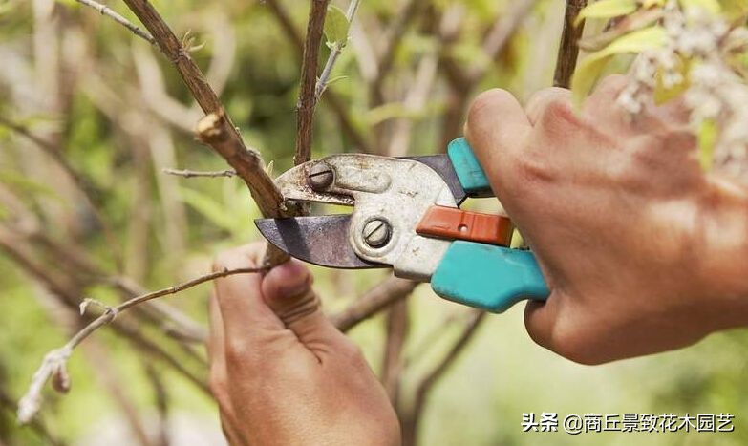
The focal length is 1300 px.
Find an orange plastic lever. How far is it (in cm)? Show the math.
Location: (465, 225)
Opposite edges: (420, 221), (511, 231)
Apparent size = sqrt((511 - 420)^2 + (231 - 221)^2) = 92 px
Actual size: about 3.2 cm
Distance = focal length * actual size / apparent size = 1300 * 3.2 / 92 = 45.2 cm
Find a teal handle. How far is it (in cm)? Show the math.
Location: (488, 276)
Opposite edges: (435, 272), (544, 282)
Apparent size = sqrt((544 - 435)^2 + (282 - 272)^2) = 109 px
Actual size: about 3.8 cm
Distance = focal length * actual size / apparent size = 1300 * 3.8 / 109 = 45.3 cm
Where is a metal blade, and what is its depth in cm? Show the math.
Location: (315, 240)
Opposite edges: (254, 222), (389, 266)
Apparent size = sqrt((389 - 254)^2 + (266 - 222)^2) = 142 px
Actual size: about 5.2 cm
Distance = focal length * actual size / apparent size = 1300 * 5.2 / 142 = 47.6 cm
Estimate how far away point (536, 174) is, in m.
0.418
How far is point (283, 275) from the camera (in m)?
0.508
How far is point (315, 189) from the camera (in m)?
0.475
